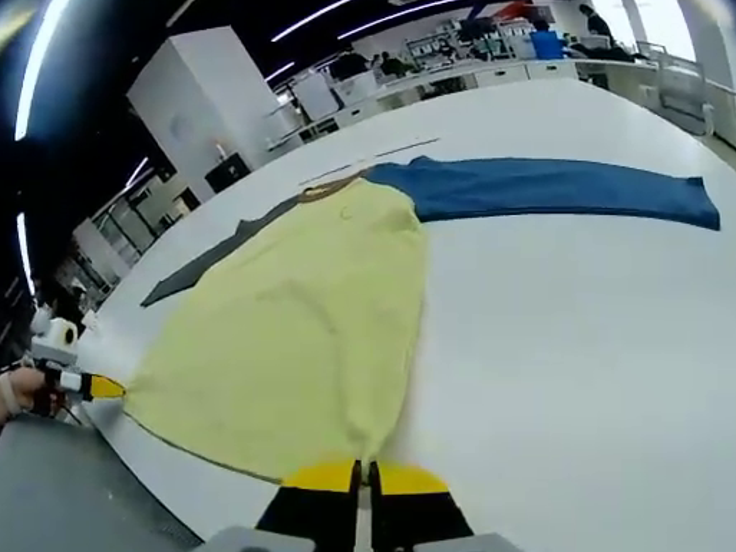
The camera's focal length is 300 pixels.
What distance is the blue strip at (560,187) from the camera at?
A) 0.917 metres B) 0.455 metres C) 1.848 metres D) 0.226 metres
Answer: D)
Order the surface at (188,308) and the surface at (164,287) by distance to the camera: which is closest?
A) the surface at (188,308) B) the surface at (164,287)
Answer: A)
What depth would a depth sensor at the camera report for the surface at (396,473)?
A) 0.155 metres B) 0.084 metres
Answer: B)
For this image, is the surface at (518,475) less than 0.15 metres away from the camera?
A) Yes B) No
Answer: A)
